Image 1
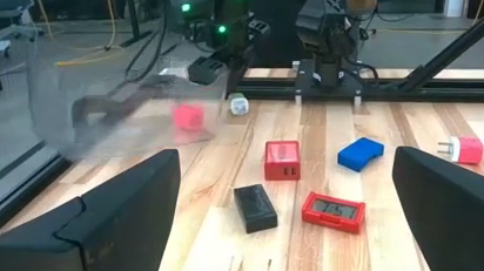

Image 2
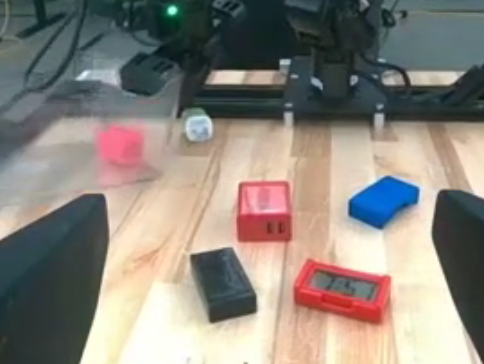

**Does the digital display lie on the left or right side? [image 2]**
right

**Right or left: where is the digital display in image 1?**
right

